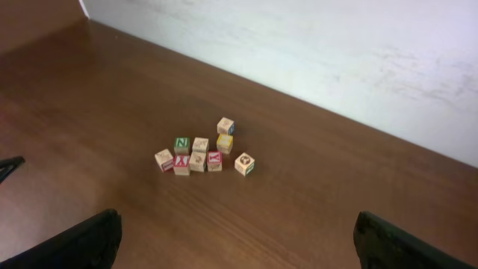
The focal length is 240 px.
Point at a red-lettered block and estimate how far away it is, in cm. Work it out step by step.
Pixel: (214, 155)
Endpoints: (214, 152), (214, 170)
Apparent span = 170 − 152 = 18 px
Physical span ≈ 4.0 cm
Depth = focal length × physical span ÷ apparent span = 240 × 4.0 ÷ 18 = 53.3 cm
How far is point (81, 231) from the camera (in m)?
0.073
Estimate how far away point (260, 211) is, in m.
0.472
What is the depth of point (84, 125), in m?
0.598
